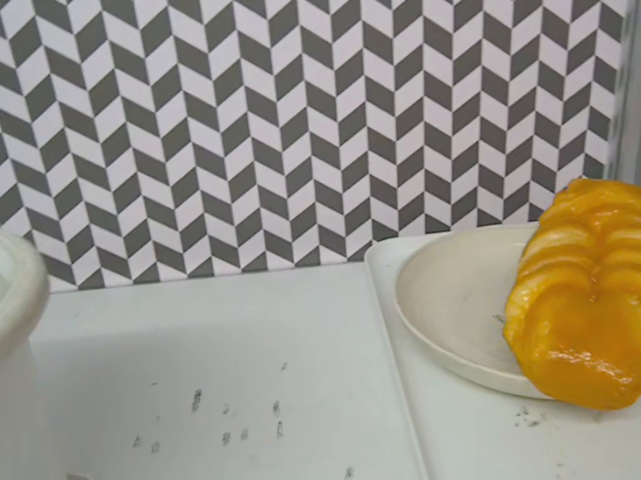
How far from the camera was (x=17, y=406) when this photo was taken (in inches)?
7.60

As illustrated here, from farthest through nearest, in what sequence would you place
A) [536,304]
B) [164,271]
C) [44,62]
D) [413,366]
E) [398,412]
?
[164,271]
[44,62]
[413,366]
[398,412]
[536,304]

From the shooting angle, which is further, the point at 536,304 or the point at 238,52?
the point at 238,52

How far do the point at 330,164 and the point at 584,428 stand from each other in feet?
0.91

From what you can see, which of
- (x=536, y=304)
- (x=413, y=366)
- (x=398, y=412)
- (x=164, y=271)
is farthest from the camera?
(x=164, y=271)

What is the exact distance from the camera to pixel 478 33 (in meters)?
0.47

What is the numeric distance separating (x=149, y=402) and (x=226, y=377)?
52mm

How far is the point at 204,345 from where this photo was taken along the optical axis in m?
0.44

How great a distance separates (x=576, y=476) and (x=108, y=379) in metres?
0.30

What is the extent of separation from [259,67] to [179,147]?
9.2 centimetres

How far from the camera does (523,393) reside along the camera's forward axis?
335mm

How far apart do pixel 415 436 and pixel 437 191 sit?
0.25m

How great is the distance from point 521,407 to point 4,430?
270 mm

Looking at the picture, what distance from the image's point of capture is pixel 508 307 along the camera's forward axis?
0.34 meters

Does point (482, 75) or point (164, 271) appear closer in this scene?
point (482, 75)

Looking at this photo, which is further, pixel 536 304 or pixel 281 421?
pixel 281 421

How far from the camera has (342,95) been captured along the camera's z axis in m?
0.48

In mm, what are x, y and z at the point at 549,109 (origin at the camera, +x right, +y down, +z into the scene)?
(195, -103, 498)

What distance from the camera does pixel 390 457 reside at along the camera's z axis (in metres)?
0.32

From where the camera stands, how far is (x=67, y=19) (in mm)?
451

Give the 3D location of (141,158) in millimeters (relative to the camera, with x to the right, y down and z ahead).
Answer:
(-148, -63, 495)

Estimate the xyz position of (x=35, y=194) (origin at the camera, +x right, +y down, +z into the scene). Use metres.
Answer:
(-0.241, -0.035, 0.502)

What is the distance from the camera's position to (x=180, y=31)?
45.9 cm
